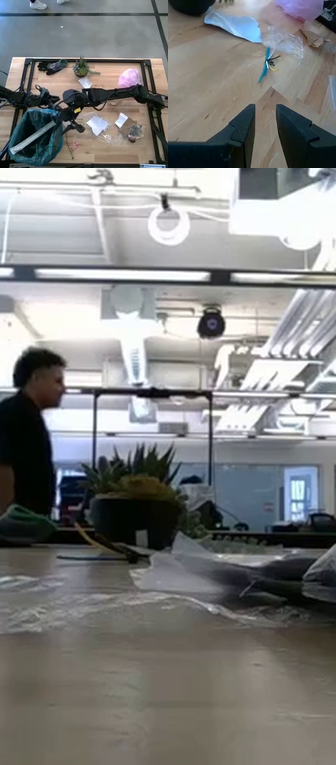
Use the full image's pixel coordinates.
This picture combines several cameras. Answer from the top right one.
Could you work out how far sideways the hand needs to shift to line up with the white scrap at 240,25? 0.031 meters left.
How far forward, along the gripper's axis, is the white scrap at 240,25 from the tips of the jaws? About 0.220 meters along the axis.
